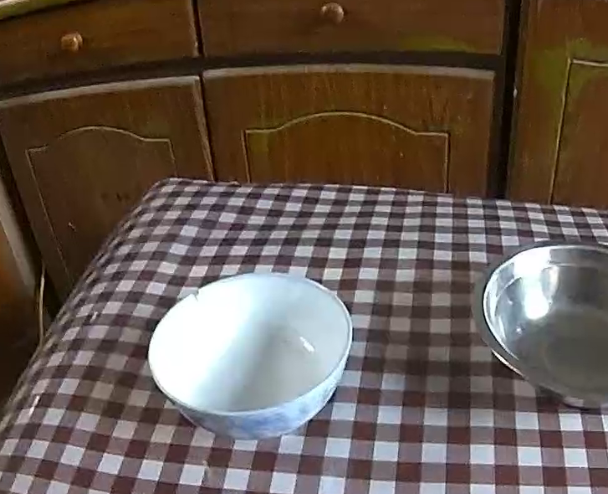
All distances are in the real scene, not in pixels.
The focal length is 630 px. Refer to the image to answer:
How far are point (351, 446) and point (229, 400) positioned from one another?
0.294ft

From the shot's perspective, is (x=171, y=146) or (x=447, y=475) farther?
(x=171, y=146)

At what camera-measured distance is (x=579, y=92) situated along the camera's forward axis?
651 millimetres

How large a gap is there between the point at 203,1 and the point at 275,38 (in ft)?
0.34

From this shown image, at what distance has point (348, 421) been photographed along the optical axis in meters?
0.40

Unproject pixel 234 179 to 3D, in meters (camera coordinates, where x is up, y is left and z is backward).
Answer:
(0.094, 0.097, -0.853)

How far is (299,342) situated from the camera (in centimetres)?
42.3

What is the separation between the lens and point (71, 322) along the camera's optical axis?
0.52m

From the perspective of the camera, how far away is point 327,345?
401mm

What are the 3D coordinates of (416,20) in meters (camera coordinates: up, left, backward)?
(0.264, -0.117, -0.676)

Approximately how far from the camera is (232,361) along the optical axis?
0.42 m

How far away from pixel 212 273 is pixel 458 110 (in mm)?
366

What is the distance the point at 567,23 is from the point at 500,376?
1.398 feet

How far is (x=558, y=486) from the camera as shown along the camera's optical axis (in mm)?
335

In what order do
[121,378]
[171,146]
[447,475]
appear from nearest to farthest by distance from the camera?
[447,475] → [121,378] → [171,146]

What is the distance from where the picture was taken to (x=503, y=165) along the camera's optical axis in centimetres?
77.1

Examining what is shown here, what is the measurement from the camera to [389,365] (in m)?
0.44

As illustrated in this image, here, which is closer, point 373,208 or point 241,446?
point 241,446

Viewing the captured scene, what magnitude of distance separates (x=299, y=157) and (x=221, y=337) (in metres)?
0.43

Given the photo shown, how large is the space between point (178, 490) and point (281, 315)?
138 millimetres

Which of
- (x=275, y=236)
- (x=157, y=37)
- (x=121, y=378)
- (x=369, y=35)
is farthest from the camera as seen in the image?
(x=157, y=37)

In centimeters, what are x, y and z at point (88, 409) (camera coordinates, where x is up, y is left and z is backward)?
(-11.0, 16.2, -42.5)
